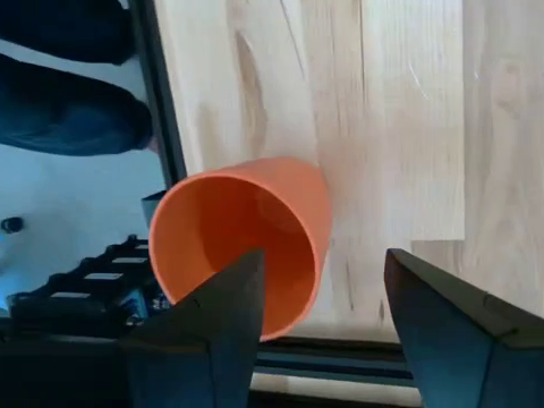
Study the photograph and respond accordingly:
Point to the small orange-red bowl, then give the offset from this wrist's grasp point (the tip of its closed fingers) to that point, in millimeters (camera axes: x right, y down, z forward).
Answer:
(243, 240), offset (-34, 4, 121)

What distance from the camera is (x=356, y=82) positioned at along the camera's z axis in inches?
8.66

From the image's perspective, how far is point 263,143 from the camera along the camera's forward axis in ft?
0.821

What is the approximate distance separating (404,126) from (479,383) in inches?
7.13

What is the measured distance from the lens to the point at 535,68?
0.616 feet

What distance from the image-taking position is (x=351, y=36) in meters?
0.214

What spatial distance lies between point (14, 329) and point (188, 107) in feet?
1.047

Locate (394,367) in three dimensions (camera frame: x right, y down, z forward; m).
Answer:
(0.086, 0.114, 0.249)

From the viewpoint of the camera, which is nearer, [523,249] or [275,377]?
[523,249]

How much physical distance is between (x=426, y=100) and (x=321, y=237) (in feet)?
0.359

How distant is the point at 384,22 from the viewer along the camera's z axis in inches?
8.10

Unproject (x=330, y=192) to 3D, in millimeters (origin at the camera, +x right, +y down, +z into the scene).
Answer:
(39, -8, 245)

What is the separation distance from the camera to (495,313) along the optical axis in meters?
0.065

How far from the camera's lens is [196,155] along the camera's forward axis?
10.63 inches

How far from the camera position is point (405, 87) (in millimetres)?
212

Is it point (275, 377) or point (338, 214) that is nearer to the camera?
point (338, 214)

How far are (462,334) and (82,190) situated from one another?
105.1 centimetres

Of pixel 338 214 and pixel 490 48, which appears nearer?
pixel 490 48
